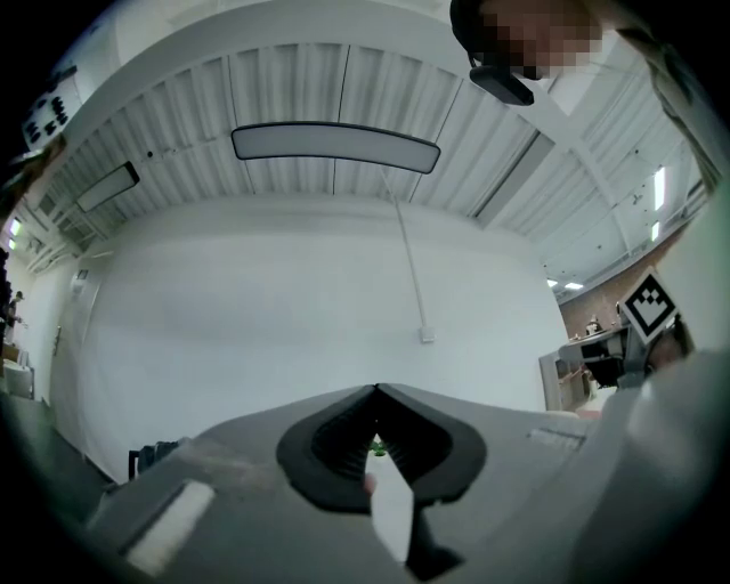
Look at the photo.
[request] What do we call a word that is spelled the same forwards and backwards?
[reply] A word that reads the same in both directions is called a palindrome.
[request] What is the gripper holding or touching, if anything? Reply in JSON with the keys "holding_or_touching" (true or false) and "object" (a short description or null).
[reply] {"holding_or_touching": true, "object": "thin flat white object"}
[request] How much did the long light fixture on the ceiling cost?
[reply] I can't tell what the light fixture cost from a photo.
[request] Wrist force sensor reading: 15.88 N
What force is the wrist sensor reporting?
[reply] The wrist sensor is reporting a force of 15.88 N.
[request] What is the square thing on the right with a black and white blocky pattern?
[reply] A fiducial marker tag
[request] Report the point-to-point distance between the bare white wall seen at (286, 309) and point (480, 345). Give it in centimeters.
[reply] Approx. 122.9 cm
